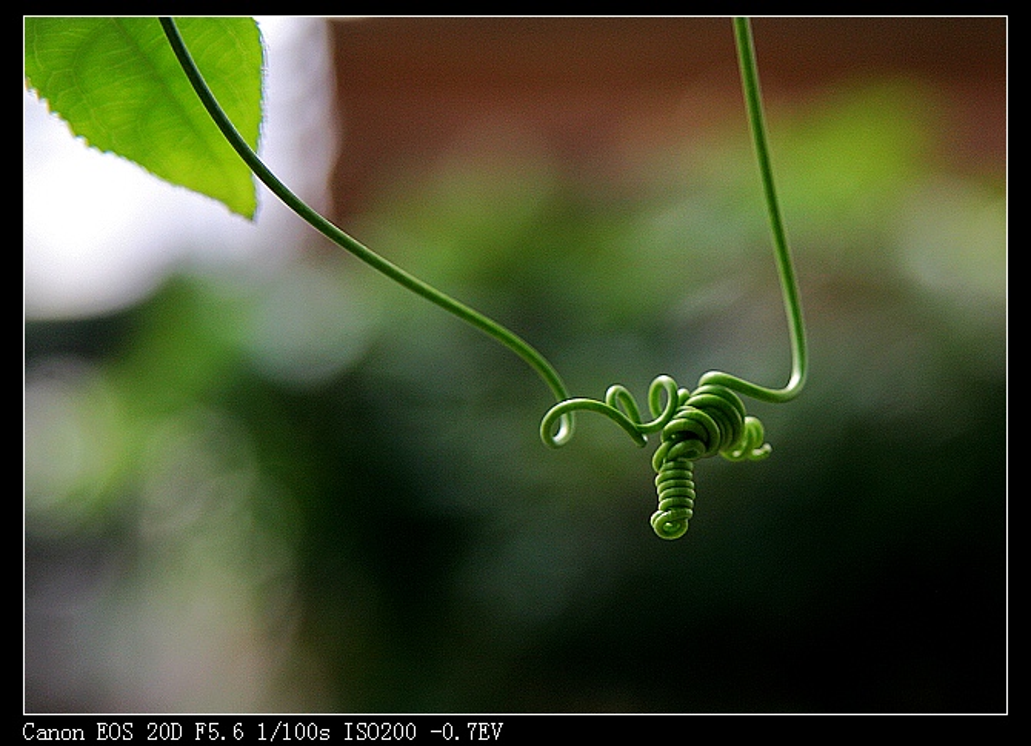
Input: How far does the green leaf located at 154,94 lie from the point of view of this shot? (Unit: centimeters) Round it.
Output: Somewhere near 23cm.
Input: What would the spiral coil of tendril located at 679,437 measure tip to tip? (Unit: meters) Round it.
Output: Estimated 0.03m.
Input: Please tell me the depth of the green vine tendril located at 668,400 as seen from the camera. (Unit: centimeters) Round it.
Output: The depth is 23cm.
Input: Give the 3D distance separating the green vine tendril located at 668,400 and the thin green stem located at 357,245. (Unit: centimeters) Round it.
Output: Best guess: 5cm.
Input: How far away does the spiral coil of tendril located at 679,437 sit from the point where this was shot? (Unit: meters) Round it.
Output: 0.22m, roughly.
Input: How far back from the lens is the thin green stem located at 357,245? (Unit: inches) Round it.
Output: I'd say 8in.
